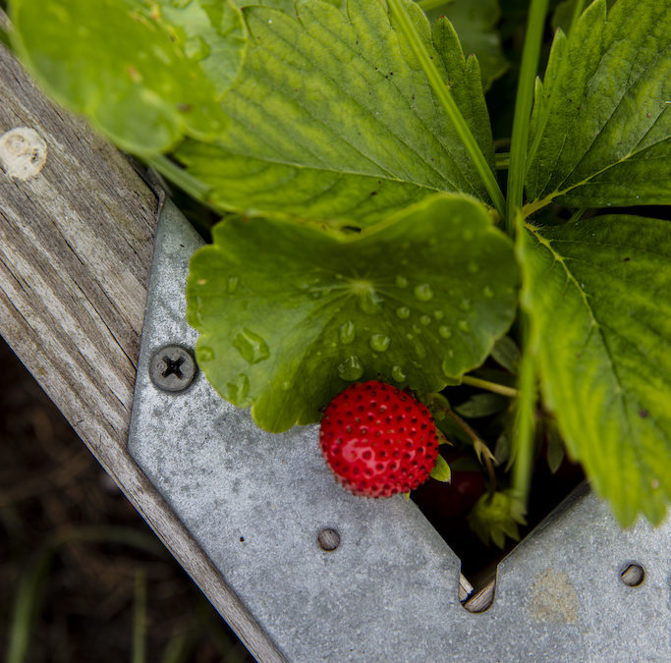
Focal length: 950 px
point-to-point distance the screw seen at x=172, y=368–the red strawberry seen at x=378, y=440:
4cm.
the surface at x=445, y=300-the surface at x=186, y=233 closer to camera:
The surface at x=445, y=300.
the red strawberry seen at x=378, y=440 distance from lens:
17cm.
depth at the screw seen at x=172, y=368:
19cm.
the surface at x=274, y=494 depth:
19cm.
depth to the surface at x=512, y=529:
21cm.
